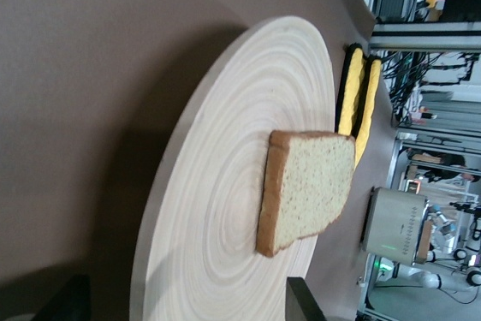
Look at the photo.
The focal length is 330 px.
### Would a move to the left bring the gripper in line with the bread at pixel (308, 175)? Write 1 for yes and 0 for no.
0

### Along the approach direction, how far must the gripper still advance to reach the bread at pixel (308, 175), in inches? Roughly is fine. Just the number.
6

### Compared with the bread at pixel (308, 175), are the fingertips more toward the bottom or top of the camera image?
bottom

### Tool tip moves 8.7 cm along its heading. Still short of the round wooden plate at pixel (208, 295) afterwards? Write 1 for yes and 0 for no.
0

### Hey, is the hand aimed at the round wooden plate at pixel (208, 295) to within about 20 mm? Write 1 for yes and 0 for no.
0

